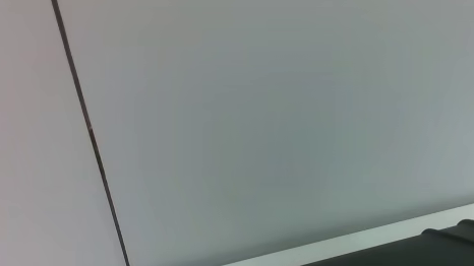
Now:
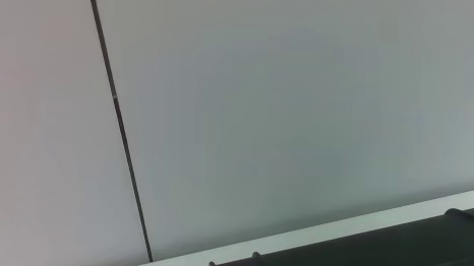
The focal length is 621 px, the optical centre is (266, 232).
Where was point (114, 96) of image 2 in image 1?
[89, 127]
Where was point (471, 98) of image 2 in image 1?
[445, 120]
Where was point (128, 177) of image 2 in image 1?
[107, 205]
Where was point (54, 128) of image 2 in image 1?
[31, 160]
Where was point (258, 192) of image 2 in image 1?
[238, 216]
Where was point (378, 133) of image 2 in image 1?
[355, 156]
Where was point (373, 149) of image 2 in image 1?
[351, 171]
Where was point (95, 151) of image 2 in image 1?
[73, 181]
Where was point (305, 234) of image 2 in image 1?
[286, 255]
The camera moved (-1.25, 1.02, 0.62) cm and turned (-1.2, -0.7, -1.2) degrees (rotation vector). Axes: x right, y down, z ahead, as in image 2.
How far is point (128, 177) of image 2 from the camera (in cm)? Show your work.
In image 1: (107, 205)
Lens distortion: small
Corrected for the turn = (107, 205) rotated by (1.2, 0.7, 1.2) degrees = (116, 189)
Shift in x = 116 - 128 = -12 px
Pixels from centre = 116 - 266 = -150 px
Depth = (focal length * move right - pixels from centre * move ahead) / shift = (621 * (-1.25) - (-150) * 0.62) / (-12) = (-776.25 - (-93)) / (-12) = -683.25 / (-12) = 56.9 cm
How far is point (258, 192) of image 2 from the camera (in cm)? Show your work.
In image 1: (238, 216)
Lens distortion: small
Corrected for the turn = (238, 216) rotated by (1.2, 0.7, 1.2) degrees = (246, 202)
Shift in x = 246 - 258 = -12 px
Pixels from centre = 246 - 266 = -20 px
Depth = (focal length * move right - pixels from centre * move ahead) / shift = (621 * (-1.25) - (-20) * 0.62) / (-12) = (-776.25 - (-12.4)) / (-12) = -763.85 / (-12) = 63.7 cm
